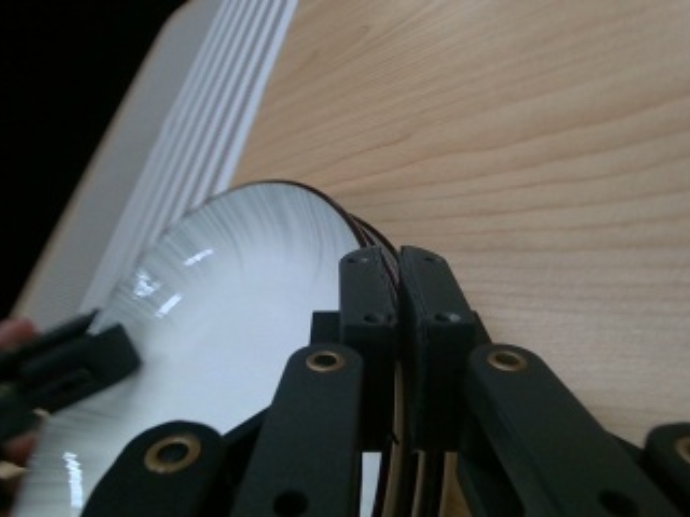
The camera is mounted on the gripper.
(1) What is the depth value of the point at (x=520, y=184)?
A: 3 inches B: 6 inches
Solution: B
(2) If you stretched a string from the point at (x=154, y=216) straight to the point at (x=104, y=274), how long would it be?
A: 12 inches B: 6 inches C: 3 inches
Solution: C
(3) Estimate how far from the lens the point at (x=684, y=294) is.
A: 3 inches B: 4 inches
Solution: B
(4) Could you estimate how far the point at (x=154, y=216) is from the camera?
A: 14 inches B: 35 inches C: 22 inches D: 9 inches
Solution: A
